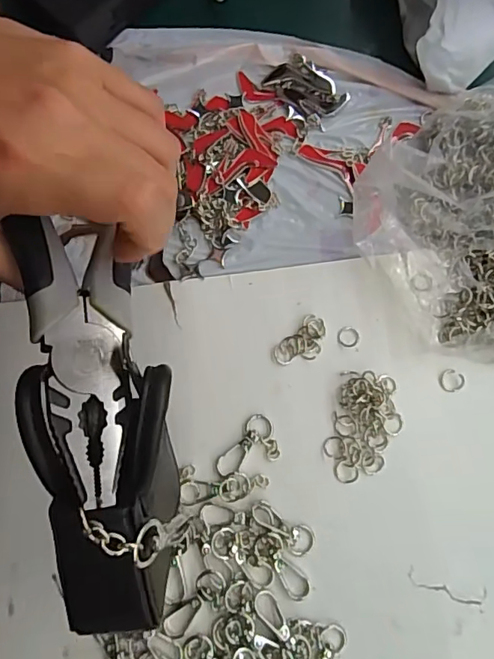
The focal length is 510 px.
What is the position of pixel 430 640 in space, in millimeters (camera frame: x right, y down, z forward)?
(96, 161, 279)

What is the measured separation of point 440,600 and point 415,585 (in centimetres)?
1.5

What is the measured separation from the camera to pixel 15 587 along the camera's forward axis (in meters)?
0.278

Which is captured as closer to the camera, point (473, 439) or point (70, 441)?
point (70, 441)

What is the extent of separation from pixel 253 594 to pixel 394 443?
110 mm

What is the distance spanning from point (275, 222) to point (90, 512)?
199mm

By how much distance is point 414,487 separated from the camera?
0.291 m

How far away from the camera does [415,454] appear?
0.966 feet

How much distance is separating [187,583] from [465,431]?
0.175m

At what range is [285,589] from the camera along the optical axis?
27.9 centimetres

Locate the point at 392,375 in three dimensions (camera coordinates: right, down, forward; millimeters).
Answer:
(85, 25, 299)

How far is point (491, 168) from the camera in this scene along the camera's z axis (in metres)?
0.290

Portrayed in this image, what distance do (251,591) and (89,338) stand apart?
0.171 m

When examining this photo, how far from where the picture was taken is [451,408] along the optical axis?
297 millimetres

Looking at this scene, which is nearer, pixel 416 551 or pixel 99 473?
pixel 99 473

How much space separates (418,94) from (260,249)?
0.148 m

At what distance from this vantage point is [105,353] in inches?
7.54

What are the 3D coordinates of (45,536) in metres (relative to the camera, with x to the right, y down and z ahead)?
(-0.111, 0.111, 0.287)

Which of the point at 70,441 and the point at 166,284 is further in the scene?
the point at 166,284

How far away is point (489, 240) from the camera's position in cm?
29.2

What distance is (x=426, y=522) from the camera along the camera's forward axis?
11.39 inches
